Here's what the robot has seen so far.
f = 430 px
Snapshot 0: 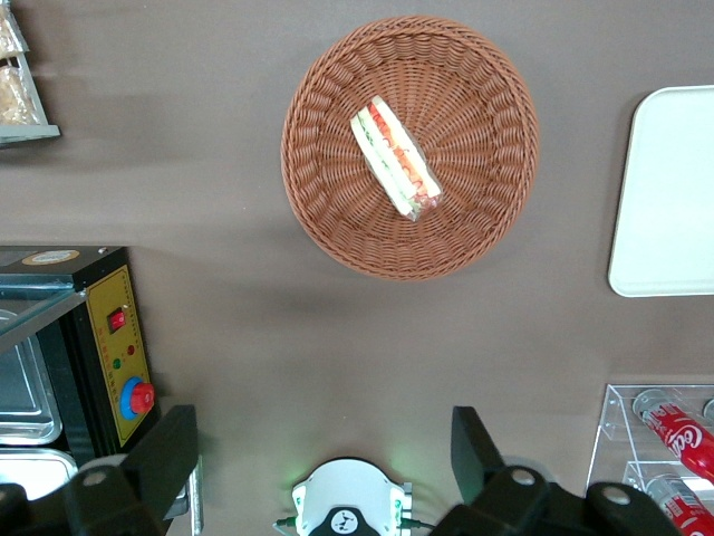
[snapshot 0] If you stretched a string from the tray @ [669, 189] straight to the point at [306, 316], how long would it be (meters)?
0.510
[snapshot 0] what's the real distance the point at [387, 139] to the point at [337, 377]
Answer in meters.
0.366
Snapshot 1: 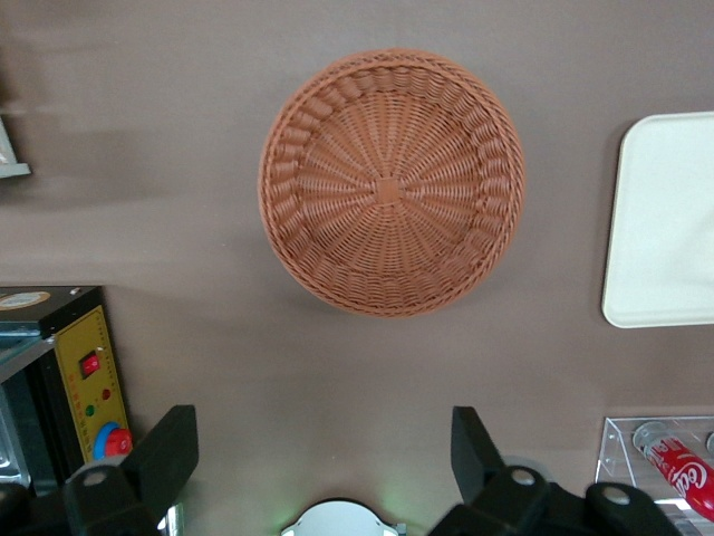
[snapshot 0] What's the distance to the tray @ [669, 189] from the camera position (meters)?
0.550
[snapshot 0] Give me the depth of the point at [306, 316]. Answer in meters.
0.629
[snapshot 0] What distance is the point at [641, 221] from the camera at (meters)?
0.565
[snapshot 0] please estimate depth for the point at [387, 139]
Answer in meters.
0.474
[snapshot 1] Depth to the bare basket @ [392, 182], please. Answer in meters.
0.517
